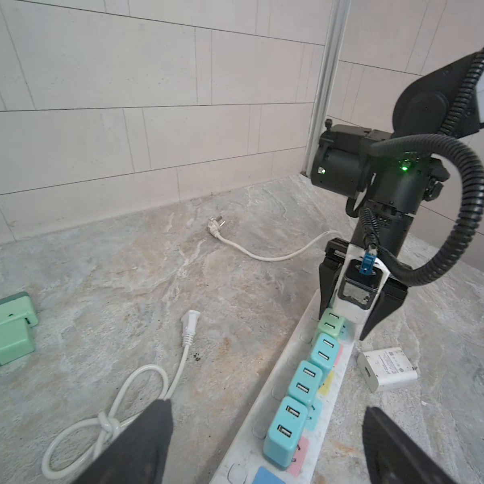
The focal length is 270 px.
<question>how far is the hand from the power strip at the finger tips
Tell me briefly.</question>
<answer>approx 22.3 centimeters</answer>
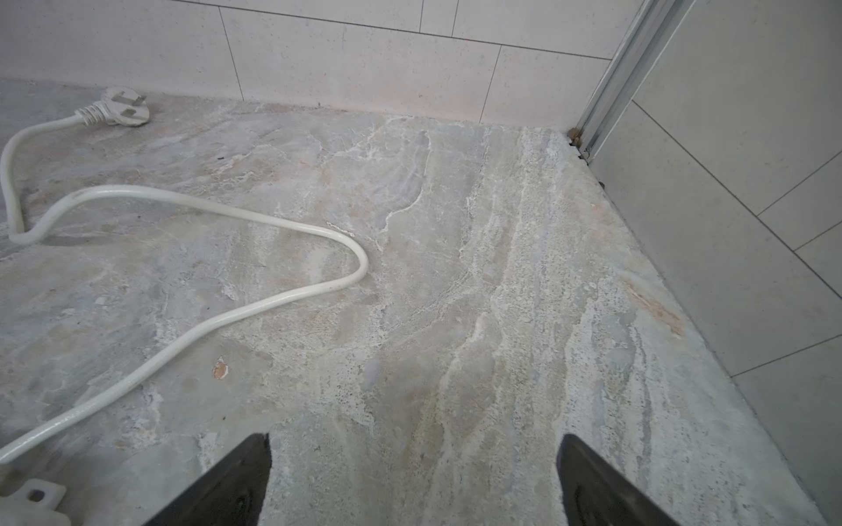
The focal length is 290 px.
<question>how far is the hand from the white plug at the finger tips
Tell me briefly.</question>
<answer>approx 42.5 centimeters</answer>
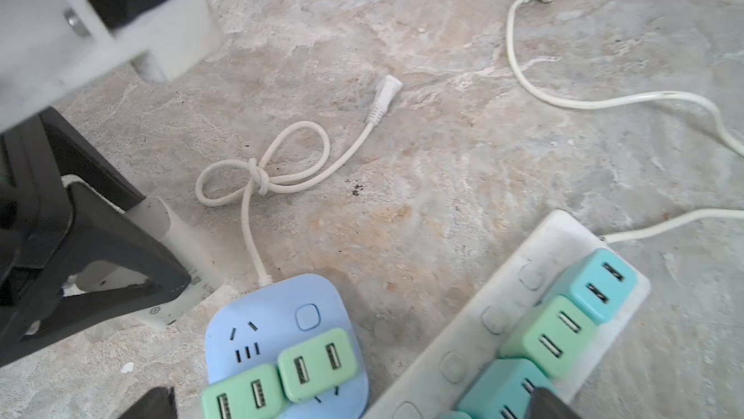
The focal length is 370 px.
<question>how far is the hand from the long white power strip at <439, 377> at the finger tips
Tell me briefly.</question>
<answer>approx 17.1 centimeters</answer>
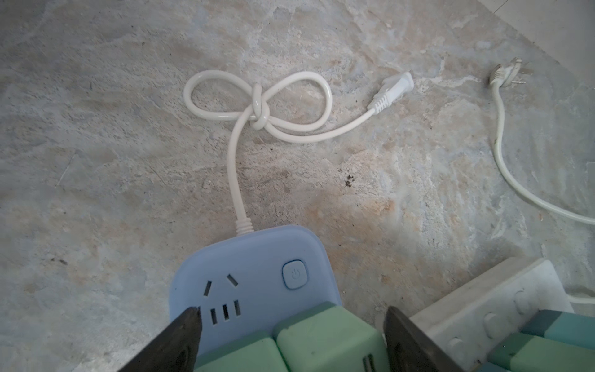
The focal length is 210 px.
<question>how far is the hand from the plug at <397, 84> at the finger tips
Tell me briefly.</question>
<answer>approx 23.7 centimeters</answer>
